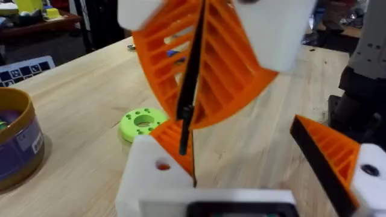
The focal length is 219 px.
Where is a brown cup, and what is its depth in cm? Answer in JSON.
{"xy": [18, 138], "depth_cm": 28.7}
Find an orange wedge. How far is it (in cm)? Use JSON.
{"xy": [171, 135], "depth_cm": 17.8}
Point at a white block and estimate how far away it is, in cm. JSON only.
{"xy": [151, 174], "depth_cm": 11.4}
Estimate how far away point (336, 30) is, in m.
1.256
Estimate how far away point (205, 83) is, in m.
0.135
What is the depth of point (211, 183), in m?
0.334
